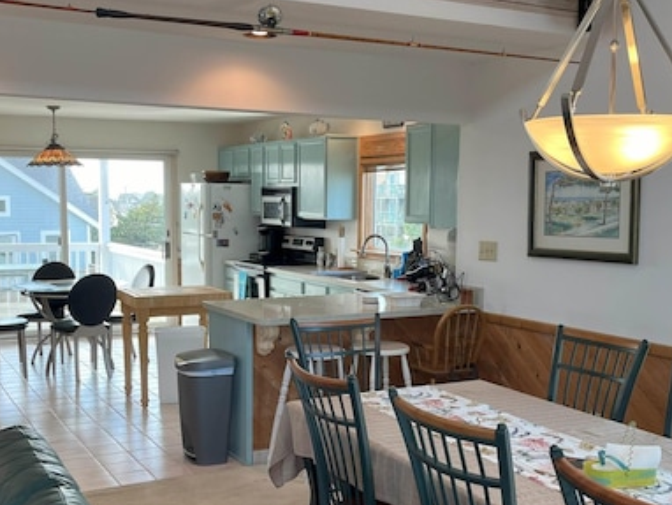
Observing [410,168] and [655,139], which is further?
[410,168]

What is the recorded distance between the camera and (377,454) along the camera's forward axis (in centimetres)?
256

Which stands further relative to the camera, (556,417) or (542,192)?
(542,192)

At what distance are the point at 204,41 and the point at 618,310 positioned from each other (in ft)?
8.76

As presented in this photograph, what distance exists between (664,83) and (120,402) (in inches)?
170

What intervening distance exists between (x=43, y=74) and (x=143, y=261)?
226 inches

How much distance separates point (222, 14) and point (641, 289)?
2495 mm

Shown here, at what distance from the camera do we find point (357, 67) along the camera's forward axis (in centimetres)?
503

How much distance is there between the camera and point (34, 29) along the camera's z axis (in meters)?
4.12

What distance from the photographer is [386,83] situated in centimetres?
513

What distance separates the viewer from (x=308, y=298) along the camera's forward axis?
527 cm

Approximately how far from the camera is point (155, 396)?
20.7 ft

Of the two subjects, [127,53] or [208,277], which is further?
[208,277]

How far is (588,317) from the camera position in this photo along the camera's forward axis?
4531 millimetres

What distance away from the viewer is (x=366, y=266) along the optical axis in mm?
7356

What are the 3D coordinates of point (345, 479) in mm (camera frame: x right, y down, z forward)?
(31, 731, 2577)

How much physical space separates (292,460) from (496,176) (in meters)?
2.67

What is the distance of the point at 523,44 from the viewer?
459cm

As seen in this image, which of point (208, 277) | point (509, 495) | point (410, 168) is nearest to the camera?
point (509, 495)

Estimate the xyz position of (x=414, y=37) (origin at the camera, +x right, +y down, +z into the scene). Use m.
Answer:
(0.41, -1.13, 4.38)

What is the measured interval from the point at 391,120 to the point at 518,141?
31.2 inches

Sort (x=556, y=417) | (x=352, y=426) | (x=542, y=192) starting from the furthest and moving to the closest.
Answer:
1. (x=542, y=192)
2. (x=556, y=417)
3. (x=352, y=426)

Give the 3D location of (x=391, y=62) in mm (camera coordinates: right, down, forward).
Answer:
(343, -1174, 5142)
